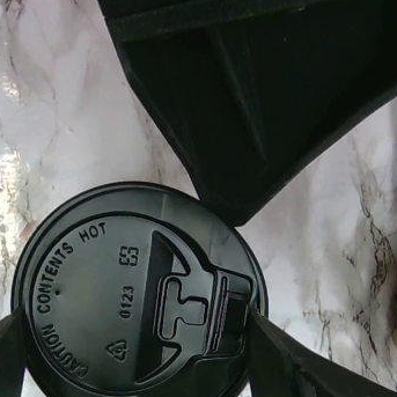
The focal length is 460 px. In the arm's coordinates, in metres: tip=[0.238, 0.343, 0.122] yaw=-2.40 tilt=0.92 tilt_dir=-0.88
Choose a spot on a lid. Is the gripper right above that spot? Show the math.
Lid: pixel (131, 306)
Where the gripper would land: (137, 327)
Gap right in the picture ≈ -0.002 m
Gap up in the picture ≈ 0.008 m
Picture right, in the arm's axes = (cos(yaw), sin(yaw)) = (cos(-2.40), sin(-2.40)) = (-0.737, -0.675)
Picture up, in the arm's axes = (-sin(yaw), cos(yaw)) = (0.675, -0.737)
Move = gap right * picture right + gap up * picture up = -0.002 * (-0.737, -0.675) + 0.008 * (0.675, -0.737) = (0.007, -0.005) m
Target = tip + move = (0.238, 0.343) + (0.007, -0.005) = (0.245, 0.338) m
Length of the move = sqrt(0.007^2 + (-0.005)^2) = 0.009 m
Lined up (within 0.02 m)? 0.009 < 0.02, so yes
